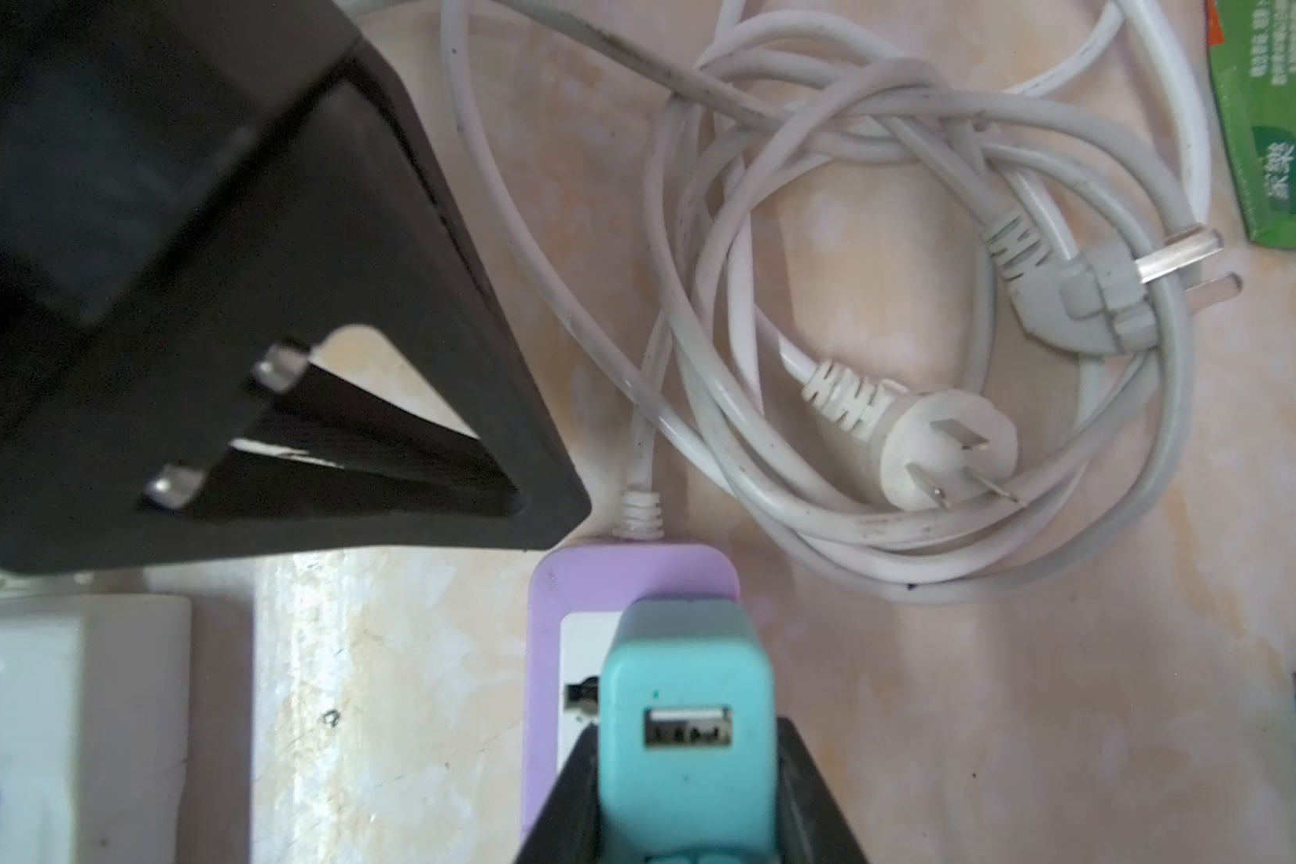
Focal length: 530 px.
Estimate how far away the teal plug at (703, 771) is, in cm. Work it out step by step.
Actual size ~ 2.5 cm
Edges: (599, 771), (776, 771)
Size in the image = 776 - 599 = 177 px
Depth = focal length * actual size / size in the image = 530 * 2.5 / 177 = 7.5 cm
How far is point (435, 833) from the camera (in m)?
0.138
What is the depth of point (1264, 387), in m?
0.178
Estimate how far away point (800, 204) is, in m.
0.168
